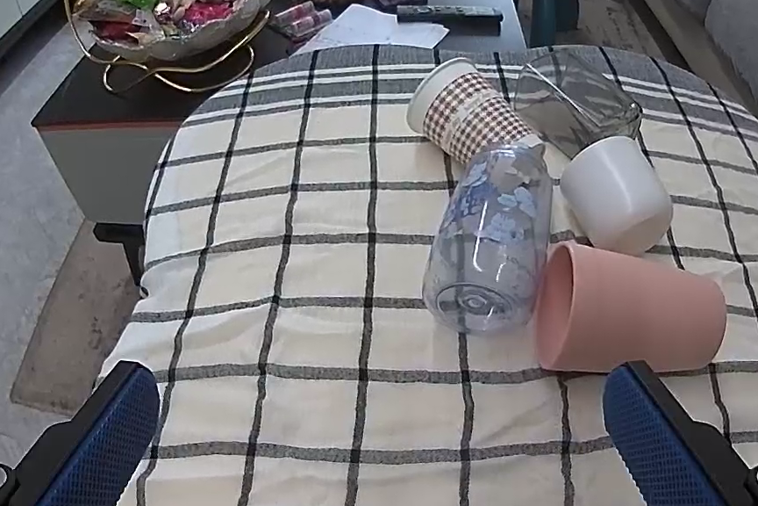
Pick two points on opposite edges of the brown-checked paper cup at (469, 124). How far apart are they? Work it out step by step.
True size ≈ 6.3 cm
Endpoints: (440, 150), (502, 95)
Apparent size = √((502 − 440)² + (150 − 95)²) = 83 px
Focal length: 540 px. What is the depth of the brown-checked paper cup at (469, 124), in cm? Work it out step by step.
Depth = focal length × true size ÷ apparent size = 540 × 6.3 ÷ 83 = 41.0 cm
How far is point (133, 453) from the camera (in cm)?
9.0
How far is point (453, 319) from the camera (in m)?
0.317
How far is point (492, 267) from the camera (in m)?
0.288
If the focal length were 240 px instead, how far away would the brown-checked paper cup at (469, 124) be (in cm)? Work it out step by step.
Depth = focal length × true size ÷ apparent size = 240 × 6.3 ÷ 83 = 18.2 cm
